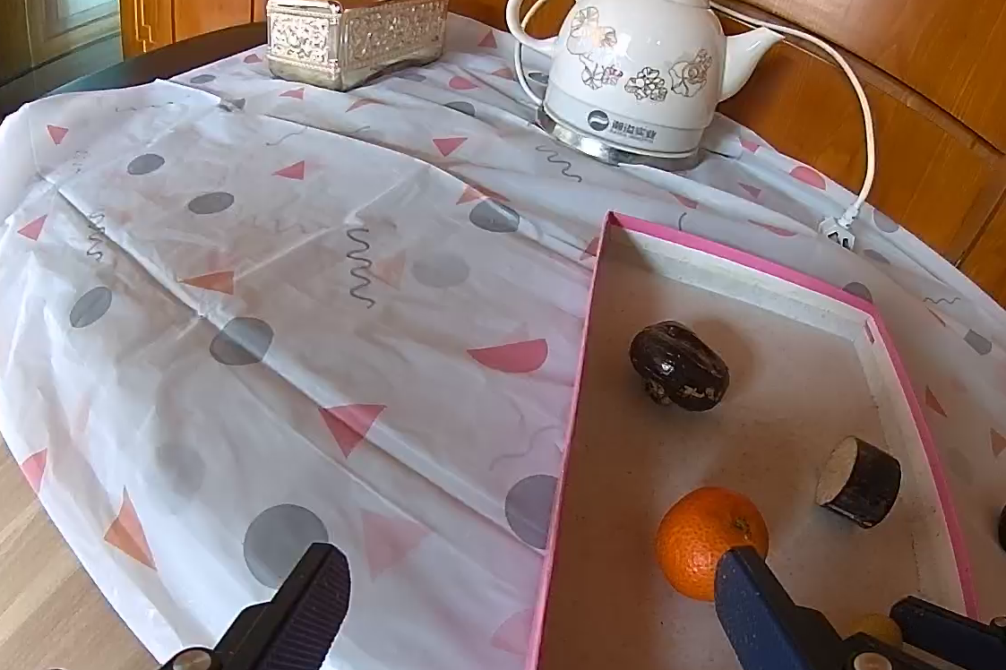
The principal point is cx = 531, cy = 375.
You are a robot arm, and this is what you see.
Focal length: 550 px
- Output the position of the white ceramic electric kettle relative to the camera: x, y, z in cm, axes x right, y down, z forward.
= (7.6, -25.0, 36.4)
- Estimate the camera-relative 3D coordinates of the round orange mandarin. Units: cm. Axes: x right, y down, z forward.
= (5.5, 4.4, 16.3)
